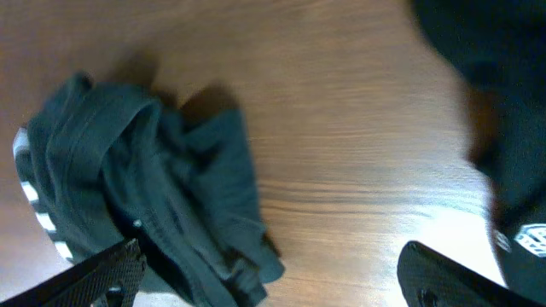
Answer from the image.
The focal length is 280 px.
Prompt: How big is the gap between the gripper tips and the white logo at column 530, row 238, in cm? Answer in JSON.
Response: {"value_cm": 20.1}

